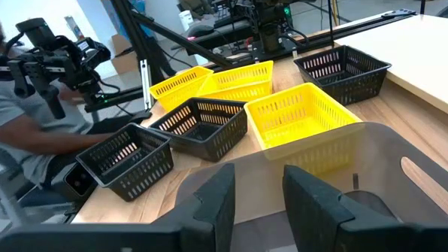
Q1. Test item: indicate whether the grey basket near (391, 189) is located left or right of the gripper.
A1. right

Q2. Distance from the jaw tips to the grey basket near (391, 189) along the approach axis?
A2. approximately 107 millimeters

